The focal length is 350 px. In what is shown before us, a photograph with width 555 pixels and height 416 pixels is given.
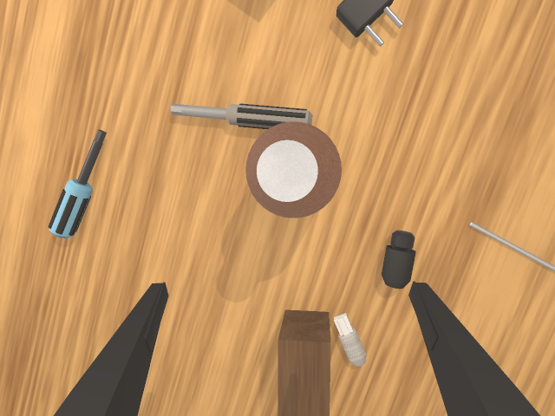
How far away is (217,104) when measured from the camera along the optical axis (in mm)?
301

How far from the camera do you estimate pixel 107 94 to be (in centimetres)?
31.1

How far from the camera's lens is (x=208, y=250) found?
0.317 m

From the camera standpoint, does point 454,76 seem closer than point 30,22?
Yes

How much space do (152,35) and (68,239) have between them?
0.660 feet

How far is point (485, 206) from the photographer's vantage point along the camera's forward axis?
285mm

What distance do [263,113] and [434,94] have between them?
0.137m

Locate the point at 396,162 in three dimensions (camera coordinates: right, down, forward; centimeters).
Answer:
(9.8, -3.7, 28.9)

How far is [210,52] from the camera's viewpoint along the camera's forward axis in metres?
0.297

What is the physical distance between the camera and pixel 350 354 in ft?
0.985

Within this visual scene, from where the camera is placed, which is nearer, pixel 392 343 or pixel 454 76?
pixel 454 76

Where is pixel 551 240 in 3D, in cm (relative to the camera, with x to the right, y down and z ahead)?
(21.9, 2.6, 28.2)

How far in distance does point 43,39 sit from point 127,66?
0.266 feet

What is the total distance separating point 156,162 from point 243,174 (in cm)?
7.9

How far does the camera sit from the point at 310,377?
10.27 inches

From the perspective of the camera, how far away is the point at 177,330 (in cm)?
32.9

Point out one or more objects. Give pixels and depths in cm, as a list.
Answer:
- charger (365, 16): 26.3 cm
- block (304, 364): 26.0 cm
- bottle (293, 169): 17.1 cm
- hex key (512, 246): 28.3 cm
- plug (399, 260): 27.6 cm
- screwdriver (246, 114): 28.2 cm
